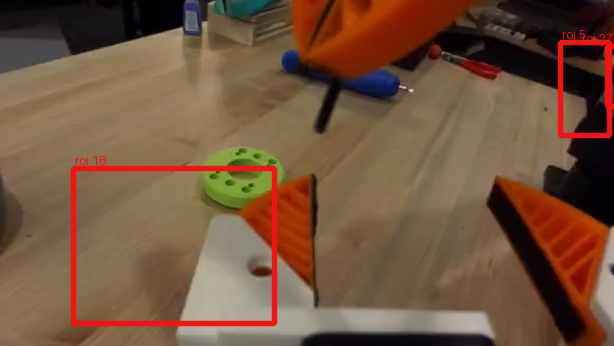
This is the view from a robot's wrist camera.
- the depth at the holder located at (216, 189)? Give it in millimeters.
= 386
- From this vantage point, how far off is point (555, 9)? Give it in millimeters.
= 1262
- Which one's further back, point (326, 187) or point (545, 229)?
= point (326, 187)
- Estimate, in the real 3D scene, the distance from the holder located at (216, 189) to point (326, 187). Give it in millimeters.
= 131
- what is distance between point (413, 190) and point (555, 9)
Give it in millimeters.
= 1189
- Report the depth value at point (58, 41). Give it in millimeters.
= 1222
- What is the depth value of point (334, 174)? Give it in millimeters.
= 473
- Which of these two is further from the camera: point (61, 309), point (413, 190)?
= point (413, 190)
